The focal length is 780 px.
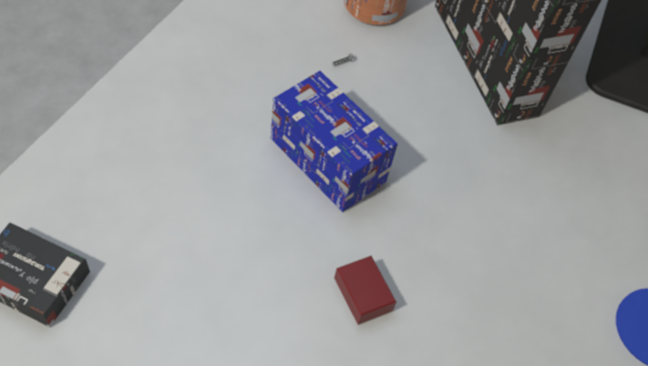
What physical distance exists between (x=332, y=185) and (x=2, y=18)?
1398 millimetres

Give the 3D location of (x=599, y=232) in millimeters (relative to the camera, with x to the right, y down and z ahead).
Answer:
(293, 53, 833)

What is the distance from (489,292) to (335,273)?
157 millimetres

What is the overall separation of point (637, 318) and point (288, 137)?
39.6 cm

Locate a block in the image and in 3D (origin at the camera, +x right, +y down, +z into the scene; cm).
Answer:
(365, 289), at (3.9, 10.2, 74.1)

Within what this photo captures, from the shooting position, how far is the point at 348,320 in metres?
0.748

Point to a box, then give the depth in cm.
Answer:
[28,274], 71.1 cm

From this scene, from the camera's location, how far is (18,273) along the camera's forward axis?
71.1cm

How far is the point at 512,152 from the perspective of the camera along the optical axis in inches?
34.70

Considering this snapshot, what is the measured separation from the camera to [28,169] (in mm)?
806

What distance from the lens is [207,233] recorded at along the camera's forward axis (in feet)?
2.577

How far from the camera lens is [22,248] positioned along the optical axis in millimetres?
725

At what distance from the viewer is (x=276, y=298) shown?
2.473 feet

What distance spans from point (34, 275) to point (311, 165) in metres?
0.292

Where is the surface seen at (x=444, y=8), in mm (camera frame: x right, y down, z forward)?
(149, -216, 973)

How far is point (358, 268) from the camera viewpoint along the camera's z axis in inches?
29.66
